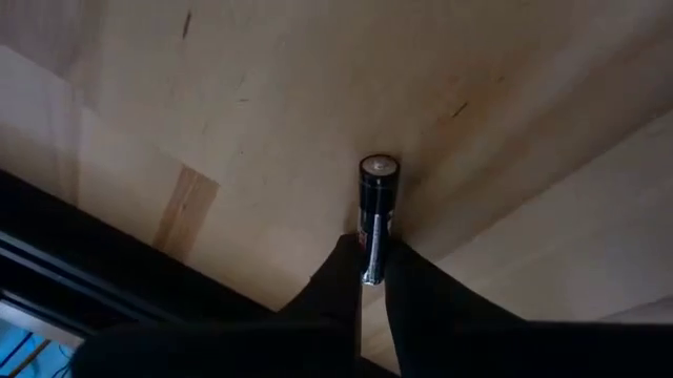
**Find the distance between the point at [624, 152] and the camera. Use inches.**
2.6 in

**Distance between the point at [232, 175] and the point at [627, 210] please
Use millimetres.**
92 mm

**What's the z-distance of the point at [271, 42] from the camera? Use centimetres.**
6.7 cm

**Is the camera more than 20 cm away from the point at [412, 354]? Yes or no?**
no

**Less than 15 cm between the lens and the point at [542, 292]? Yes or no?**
yes

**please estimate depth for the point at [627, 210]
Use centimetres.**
7.3 cm

